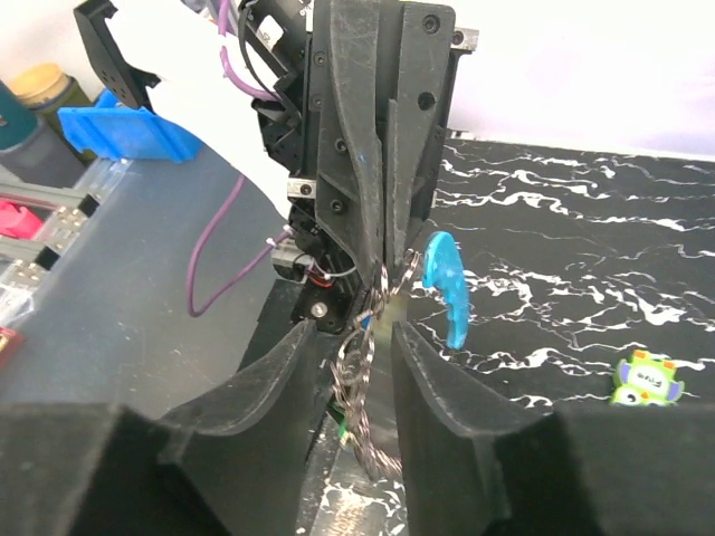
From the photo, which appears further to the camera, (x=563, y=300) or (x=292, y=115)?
(x=563, y=300)

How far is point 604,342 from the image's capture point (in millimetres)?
459

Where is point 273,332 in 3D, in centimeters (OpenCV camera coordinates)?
(-10.5, 7.4, 54.0)

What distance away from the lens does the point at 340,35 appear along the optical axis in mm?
179

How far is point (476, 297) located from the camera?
0.51 m

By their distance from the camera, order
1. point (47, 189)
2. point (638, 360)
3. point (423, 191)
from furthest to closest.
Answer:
point (47, 189) → point (638, 360) → point (423, 191)

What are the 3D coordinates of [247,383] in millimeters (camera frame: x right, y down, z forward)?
(-22, 23, 89)

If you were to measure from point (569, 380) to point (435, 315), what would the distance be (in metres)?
0.15

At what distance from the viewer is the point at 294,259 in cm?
56.8

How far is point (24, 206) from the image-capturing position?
760mm

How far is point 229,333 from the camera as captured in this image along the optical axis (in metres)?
0.55

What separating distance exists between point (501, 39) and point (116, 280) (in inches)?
24.83

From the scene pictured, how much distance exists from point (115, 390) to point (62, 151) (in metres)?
1.83

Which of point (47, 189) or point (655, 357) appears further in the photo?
point (47, 189)

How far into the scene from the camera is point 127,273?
643 millimetres

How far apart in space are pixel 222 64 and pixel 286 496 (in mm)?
352

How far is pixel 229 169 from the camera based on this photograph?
72.4 cm
